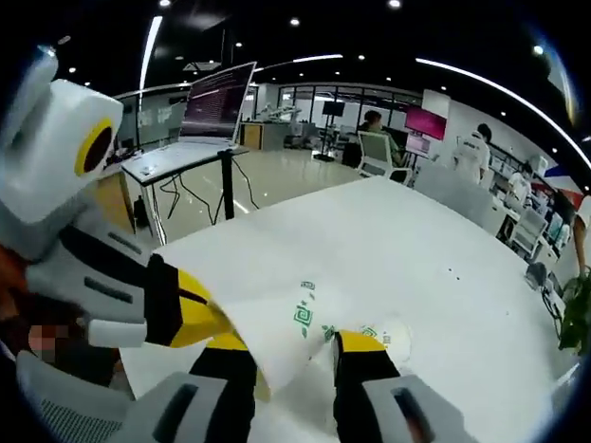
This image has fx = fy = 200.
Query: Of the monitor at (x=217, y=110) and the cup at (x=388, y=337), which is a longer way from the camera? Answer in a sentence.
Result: Of the two, the monitor at (x=217, y=110) and the cup at (x=388, y=337), the farther is the monitor.
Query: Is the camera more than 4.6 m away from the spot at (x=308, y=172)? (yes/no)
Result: no
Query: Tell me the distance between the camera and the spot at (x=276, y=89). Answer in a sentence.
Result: Judging by eye, the spot at (x=276, y=89) is 4.943 m from the camera.
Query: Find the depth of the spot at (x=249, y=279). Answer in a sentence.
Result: The spot at (x=249, y=279) has a depth from the camera of 0.318 m.
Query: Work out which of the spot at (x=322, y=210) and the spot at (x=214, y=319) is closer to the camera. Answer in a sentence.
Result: Between the spot at (x=322, y=210) and the spot at (x=214, y=319), the one that comes first in depth is the spot at (x=214, y=319).
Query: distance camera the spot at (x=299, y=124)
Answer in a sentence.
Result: From the lens, the spot at (x=299, y=124) is about 4.508 m away.
